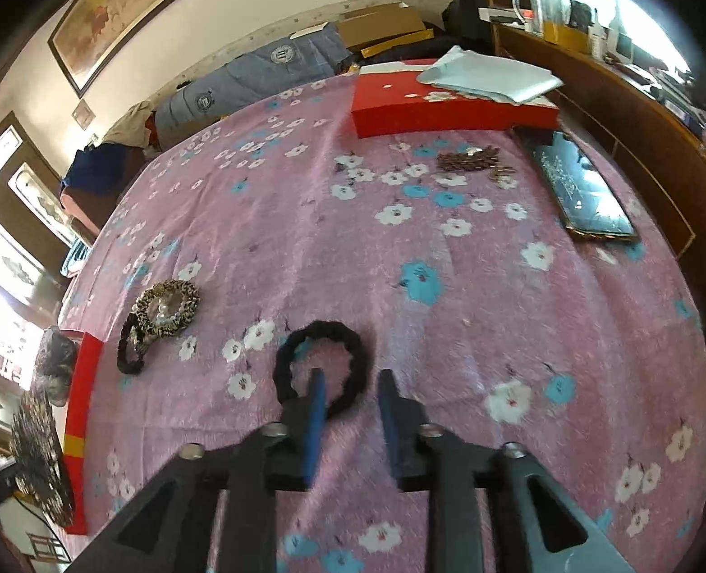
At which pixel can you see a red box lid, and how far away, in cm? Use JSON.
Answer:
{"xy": [449, 114], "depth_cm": 23.5}

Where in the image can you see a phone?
(584,193)

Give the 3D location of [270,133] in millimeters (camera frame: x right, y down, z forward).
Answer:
(-122, -233, 358)

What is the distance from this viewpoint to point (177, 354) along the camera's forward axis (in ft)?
0.604

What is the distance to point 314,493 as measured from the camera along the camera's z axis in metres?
0.113

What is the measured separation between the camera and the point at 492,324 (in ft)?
0.458

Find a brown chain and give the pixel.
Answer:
[471,161]

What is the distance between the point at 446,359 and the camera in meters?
0.137

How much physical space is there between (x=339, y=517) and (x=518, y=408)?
0.107 m

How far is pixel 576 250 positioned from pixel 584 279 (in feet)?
0.077

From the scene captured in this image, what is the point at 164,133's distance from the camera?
53.66 inches

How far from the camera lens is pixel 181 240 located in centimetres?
26.8

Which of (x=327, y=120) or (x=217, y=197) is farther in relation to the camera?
(x=327, y=120)

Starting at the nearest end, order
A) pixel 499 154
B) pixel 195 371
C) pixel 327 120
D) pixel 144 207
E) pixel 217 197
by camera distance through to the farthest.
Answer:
pixel 195 371 → pixel 499 154 → pixel 217 197 → pixel 327 120 → pixel 144 207

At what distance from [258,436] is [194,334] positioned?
15.2 centimetres

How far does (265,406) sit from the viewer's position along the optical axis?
0.479 feet

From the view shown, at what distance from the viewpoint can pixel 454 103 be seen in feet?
0.737

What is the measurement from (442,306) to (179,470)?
0.481ft

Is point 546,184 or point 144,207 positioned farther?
point 144,207

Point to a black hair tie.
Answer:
[323, 368]

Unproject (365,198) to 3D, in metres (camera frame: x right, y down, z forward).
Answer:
(0.010, -0.072, 0.217)
